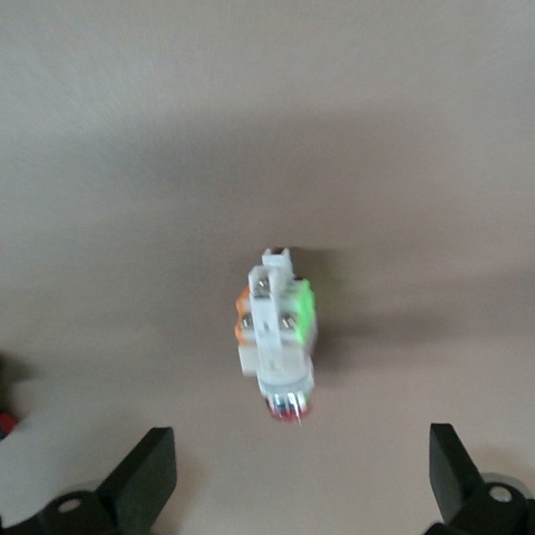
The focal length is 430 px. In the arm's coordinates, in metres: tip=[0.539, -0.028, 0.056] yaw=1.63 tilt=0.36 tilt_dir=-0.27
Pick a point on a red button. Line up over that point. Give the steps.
Red button: at (275, 334)
Where the gripper would land: (327, 336)
Error right in the image ≈ -0.018 m
Error up in the image ≈ 0.022 m
Image right, in the arm's axes = (cos(yaw), sin(yaw)) = (cos(1.63), sin(1.63)) = (-0.059, 0.998)
Image up, in the arm's axes = (-sin(yaw), cos(yaw)) = (-0.998, -0.059)
Move = error right × image right + error up × image up = -0.018 × (-0.059, 0.998) + 0.022 × (-0.998, -0.059) = (-0.021, -0.019) m
New position = tip + move = (0.539, -0.028) + (-0.021, -0.019) = (0.518, -0.047) m
Length of the move = √((-0.021)² + (-0.019)²) = 0.028 m
Already lined up (within 0.02 m)? 0.028 ≥ 0.02, so no
